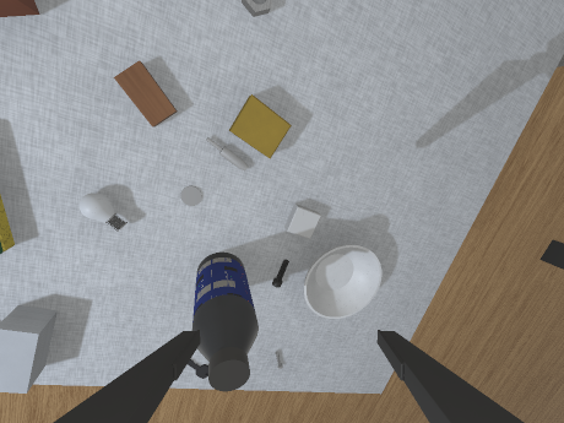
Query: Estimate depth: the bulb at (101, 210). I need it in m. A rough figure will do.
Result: The distance between the lens and the bulb at (101, 210) is 0.27 m.
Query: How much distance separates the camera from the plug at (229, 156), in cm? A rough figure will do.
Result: From the lens, the plug at (229, 156) is about 30 cm away.
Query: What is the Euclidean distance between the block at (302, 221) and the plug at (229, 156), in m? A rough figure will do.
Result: Measured point to point, the block at (302, 221) and the plug at (229, 156) are 0.11 m apart.
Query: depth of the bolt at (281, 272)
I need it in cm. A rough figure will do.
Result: In camera coordinates, the bolt at (281, 272) has a depth of 35 cm.
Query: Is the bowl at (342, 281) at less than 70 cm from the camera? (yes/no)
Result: Yes.
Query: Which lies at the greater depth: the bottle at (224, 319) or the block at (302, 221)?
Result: Looking at the bottle at (224, 319) and the block at (302, 221), the one further back is the block.
